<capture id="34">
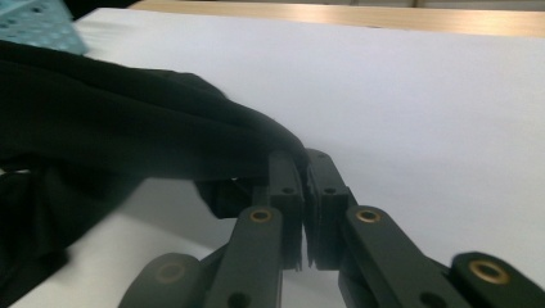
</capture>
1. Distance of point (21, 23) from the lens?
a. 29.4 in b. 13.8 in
b. 13.8 in
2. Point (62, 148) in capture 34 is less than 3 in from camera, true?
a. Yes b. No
b. No
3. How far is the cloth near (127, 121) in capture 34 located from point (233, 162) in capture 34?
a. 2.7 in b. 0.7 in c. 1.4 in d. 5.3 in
a. 2.7 in
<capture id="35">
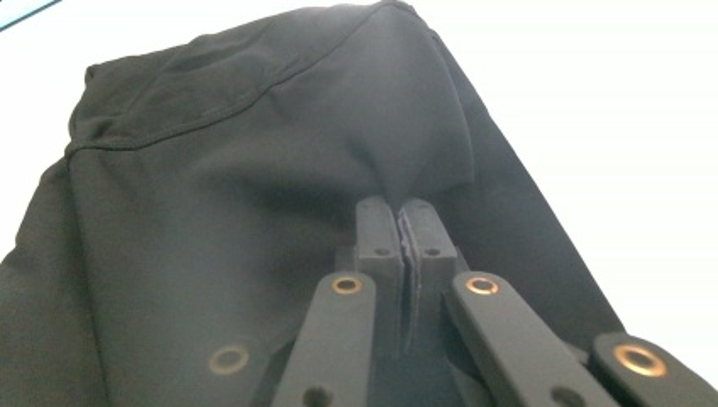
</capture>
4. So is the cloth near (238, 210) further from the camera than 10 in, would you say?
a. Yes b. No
b. No
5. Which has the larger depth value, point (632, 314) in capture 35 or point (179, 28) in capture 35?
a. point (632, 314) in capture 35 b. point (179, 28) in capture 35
b. point (179, 28) in capture 35
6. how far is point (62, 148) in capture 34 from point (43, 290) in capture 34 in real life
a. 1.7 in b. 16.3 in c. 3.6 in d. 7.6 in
c. 3.6 in
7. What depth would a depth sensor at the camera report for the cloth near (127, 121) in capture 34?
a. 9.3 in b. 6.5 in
b. 6.5 in
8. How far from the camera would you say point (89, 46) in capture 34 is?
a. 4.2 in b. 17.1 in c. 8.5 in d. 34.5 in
b. 17.1 in
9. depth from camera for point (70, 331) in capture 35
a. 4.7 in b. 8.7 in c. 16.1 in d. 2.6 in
a. 4.7 in
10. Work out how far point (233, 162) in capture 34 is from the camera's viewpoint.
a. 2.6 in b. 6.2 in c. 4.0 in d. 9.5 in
b. 6.2 in
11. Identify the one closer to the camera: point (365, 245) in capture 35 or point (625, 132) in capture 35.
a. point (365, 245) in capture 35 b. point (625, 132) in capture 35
a. point (365, 245) in capture 35
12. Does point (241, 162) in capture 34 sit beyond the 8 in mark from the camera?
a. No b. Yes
a. No
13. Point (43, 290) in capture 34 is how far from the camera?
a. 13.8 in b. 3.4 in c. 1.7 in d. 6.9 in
d. 6.9 in
